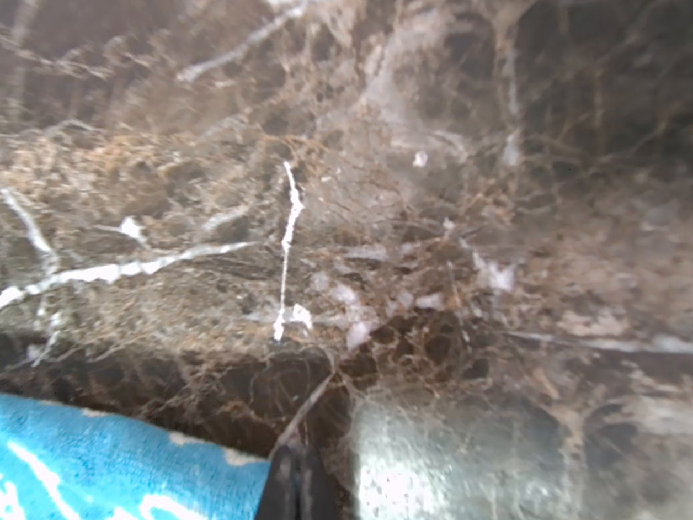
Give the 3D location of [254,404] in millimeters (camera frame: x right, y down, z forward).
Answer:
(-33, 48, 128)

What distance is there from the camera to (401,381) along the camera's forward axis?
0.395 ft

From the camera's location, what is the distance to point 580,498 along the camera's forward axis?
11.7 cm

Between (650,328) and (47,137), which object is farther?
(47,137)

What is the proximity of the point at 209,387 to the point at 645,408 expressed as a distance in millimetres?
130

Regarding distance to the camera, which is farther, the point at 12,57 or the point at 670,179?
the point at 12,57

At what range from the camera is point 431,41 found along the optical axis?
0.359ft

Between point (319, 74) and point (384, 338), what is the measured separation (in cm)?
8.0

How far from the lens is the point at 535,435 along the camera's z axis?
117 mm

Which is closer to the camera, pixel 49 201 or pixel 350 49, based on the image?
pixel 350 49

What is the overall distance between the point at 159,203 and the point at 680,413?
6.49 inches

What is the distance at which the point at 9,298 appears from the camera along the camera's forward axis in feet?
0.460

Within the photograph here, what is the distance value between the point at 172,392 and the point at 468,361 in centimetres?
10.4

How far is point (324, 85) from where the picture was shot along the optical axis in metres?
0.115

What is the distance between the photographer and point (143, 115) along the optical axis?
12.4 centimetres

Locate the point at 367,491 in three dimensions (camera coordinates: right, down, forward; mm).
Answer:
(6, 71, 125)

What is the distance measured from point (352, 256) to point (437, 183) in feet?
0.105

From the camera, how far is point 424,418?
12.0 cm

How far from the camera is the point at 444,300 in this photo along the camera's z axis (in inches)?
4.57

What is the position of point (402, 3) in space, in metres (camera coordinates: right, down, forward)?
(0.015, -0.069, 0.109)

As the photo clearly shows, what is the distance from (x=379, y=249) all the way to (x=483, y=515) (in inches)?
3.23
